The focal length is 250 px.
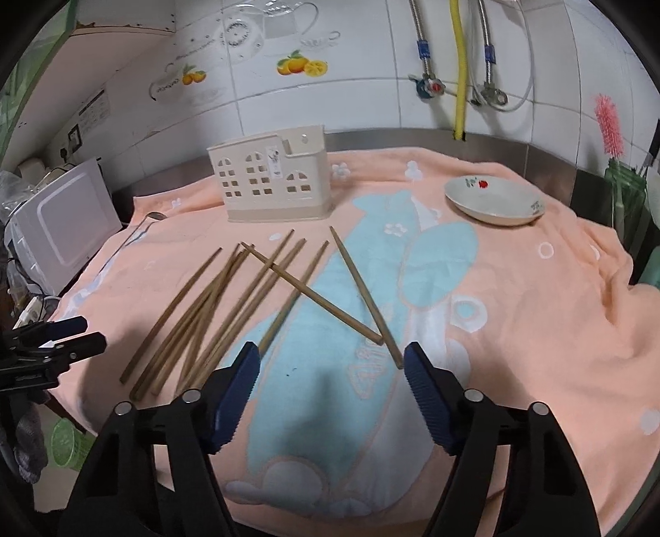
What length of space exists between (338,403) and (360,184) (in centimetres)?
42.8

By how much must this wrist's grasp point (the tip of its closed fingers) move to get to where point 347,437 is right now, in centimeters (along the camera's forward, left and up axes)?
(1.7, -1.1, -6.7)

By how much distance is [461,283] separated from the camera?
23.8 cm

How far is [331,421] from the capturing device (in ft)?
0.514

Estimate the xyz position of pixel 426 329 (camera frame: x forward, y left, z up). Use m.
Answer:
(0.203, -0.083, -0.041)

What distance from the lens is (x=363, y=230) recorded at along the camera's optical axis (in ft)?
1.146

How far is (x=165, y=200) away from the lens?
53.6 cm

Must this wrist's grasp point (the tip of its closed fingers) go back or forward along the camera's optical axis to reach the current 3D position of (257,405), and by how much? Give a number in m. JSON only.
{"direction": "forward", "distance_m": 0.042}

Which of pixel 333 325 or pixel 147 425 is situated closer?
pixel 147 425

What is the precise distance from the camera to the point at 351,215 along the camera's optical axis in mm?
389

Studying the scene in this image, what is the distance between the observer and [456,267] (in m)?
0.259

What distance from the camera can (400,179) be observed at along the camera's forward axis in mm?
467

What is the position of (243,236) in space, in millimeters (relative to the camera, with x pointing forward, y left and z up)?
(382, 134, 70)

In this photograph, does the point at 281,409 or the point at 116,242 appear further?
the point at 116,242

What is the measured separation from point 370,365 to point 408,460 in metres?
0.081

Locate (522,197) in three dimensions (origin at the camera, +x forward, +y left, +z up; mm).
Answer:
(342, -349, 151)

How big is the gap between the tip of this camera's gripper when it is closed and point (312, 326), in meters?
0.099

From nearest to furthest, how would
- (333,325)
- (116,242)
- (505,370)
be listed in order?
(505,370) → (333,325) → (116,242)

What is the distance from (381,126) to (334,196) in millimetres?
181

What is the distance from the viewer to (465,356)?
17.3 cm

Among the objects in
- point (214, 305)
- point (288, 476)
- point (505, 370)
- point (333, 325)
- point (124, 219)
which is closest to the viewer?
point (288, 476)

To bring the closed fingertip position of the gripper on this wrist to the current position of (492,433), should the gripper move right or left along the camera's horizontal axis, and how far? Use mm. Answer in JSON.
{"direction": "right", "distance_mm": 46}

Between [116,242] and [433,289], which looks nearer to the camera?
[433,289]

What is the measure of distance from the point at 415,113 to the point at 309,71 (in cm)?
22.6

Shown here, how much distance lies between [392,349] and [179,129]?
636 mm

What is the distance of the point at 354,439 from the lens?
144 millimetres

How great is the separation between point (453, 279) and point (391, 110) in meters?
0.376
